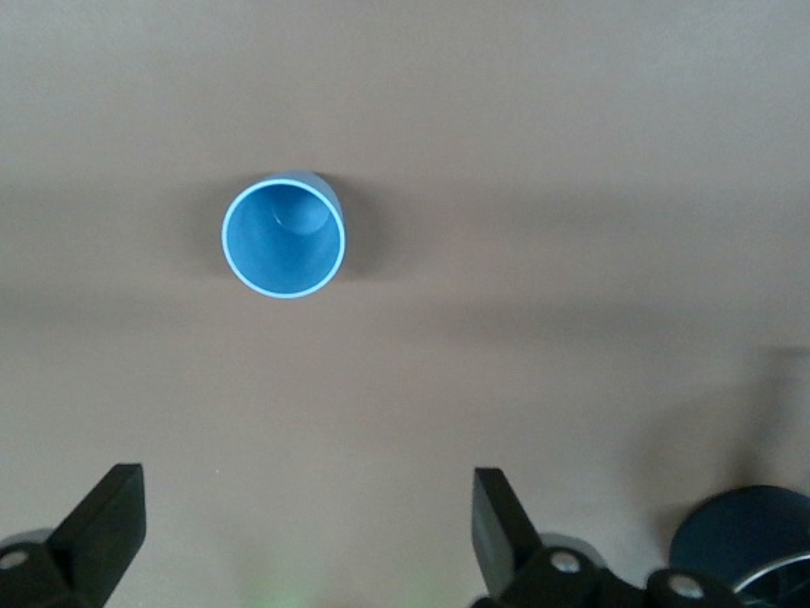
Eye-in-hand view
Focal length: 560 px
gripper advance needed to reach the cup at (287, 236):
29 cm.
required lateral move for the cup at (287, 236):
Left.
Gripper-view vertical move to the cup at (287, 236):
Up.
